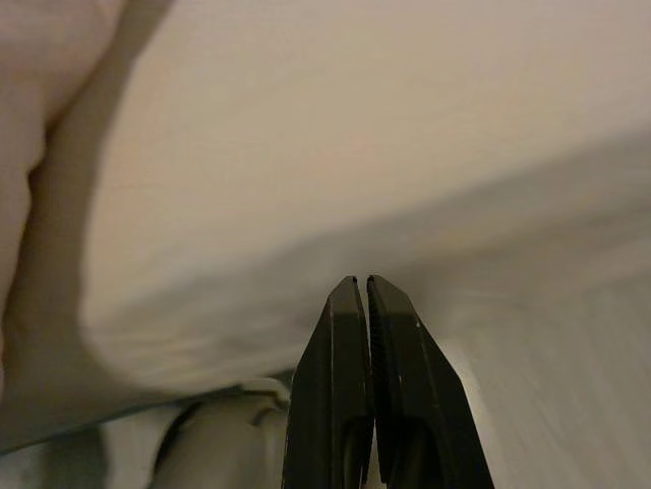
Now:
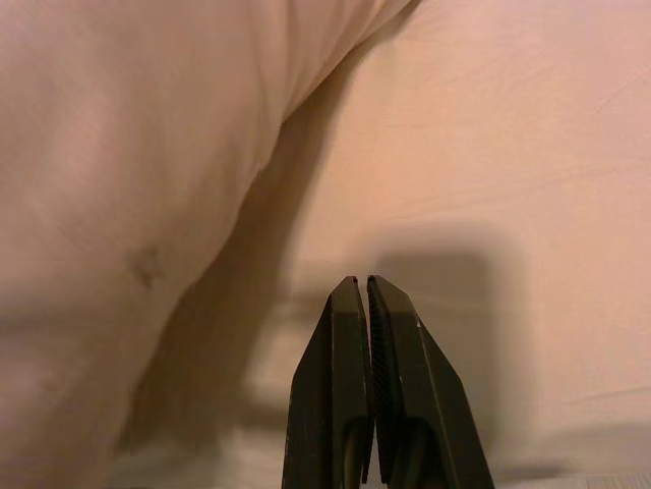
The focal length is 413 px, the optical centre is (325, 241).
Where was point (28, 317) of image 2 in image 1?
out of view
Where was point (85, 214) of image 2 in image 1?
out of view
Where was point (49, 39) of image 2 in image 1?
out of view
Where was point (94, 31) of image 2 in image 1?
out of view
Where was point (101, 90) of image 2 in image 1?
out of view
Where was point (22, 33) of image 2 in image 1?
out of view
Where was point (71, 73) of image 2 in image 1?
out of view
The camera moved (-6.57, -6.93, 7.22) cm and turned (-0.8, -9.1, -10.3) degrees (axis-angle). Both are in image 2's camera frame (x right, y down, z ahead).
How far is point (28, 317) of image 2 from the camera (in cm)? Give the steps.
Match in image 1: out of view, so can't triangulate
Depth ≈ 7.3 cm
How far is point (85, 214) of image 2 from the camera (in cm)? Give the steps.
Match in image 1: out of view, so can't triangulate
Depth ≈ 8.0 cm
